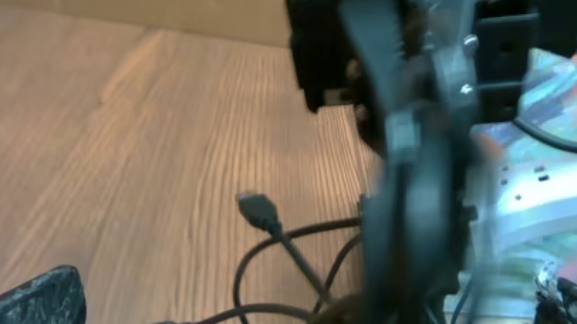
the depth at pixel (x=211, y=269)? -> 49.4 cm
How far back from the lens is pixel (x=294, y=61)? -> 20.1 cm
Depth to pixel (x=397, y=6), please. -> 16.3 cm
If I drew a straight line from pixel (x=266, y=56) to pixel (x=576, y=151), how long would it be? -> 60.2 cm
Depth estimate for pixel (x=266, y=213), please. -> 56.2 cm
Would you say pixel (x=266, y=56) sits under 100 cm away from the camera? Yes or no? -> yes
